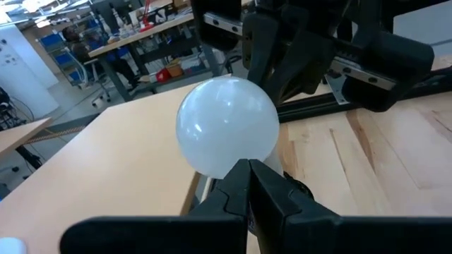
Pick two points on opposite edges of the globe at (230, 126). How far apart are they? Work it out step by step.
True span ~ 6.1 cm
Endpoints: (176, 133), (278, 121)
Span in the image = sqrt((278 - 176)**2 + (133 - 121)**2) = 103 px
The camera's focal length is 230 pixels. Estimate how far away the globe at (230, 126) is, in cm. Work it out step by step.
Distance = focal length * true span / span in the image = 230 * 6.1 / 103 = 13.6 cm
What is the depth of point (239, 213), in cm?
5.8
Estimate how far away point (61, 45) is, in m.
4.874
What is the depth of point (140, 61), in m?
2.806
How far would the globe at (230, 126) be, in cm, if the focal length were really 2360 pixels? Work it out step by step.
Distance = focal length * true span / span in the image = 2360 * 6.1 / 103 = 139.8 cm
